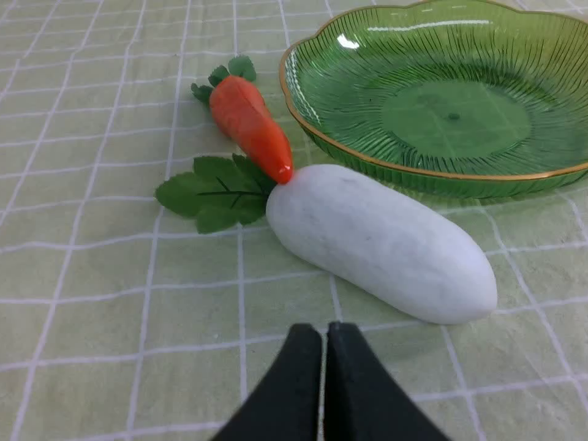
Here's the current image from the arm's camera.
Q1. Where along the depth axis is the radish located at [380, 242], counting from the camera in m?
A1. 0.251

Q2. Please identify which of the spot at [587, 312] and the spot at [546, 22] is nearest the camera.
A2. spot at [587, 312]

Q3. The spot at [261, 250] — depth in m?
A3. 0.311

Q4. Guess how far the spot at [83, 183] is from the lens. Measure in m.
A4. 0.368

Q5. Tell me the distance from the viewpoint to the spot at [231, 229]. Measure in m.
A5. 0.326

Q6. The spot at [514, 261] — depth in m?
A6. 0.293

